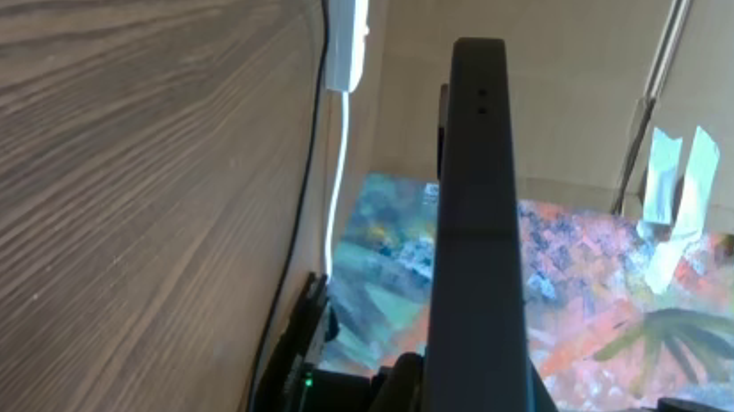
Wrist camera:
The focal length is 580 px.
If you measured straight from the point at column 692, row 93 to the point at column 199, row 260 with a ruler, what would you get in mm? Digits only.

861

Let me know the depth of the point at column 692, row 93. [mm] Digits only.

879

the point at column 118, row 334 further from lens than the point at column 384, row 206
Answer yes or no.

no

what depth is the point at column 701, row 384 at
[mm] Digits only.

1185

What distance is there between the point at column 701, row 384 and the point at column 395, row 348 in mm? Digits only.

670

